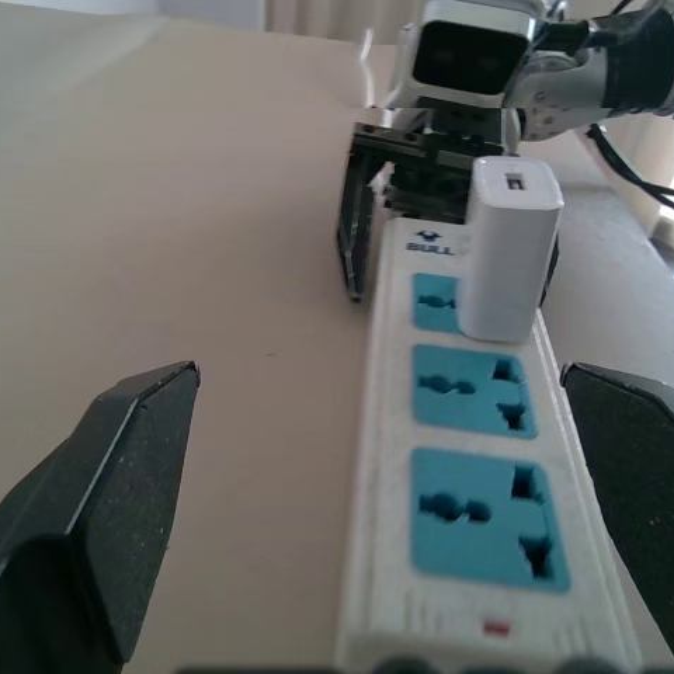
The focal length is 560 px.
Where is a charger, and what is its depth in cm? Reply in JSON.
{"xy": [516, 202], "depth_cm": 14.9}
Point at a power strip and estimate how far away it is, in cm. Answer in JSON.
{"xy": [482, 562], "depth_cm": 11.9}
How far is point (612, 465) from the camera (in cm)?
8.6
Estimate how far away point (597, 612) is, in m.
0.111
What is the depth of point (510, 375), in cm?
16.7
